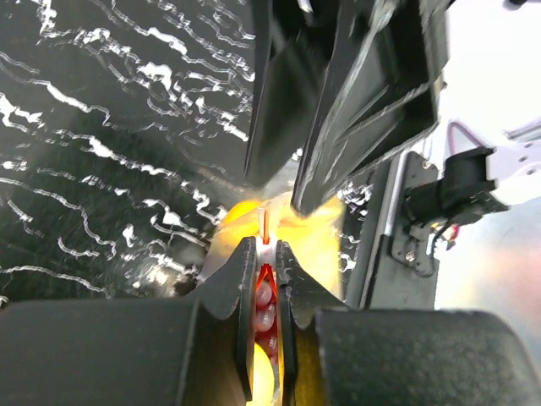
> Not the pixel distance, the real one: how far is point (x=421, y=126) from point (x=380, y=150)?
Approx. 2.2 cm
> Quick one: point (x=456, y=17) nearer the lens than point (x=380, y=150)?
No
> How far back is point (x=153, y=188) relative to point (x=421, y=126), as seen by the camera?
Approx. 22.0 cm
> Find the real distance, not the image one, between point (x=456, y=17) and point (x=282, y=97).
Approx. 60.1 cm
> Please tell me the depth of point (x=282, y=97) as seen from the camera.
Approx. 17.6 cm
